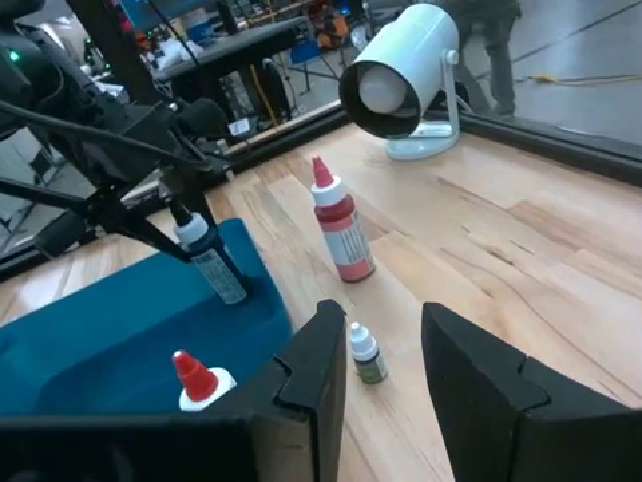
In camera coordinates, the surface at x=503, y=305 has a depth of 317 millimeters.
From the surface at x=62, y=59 to the surface at x=206, y=206 it is 154 millimeters.
The distance from the camera to the surface at x=161, y=44 is 1307 millimeters.
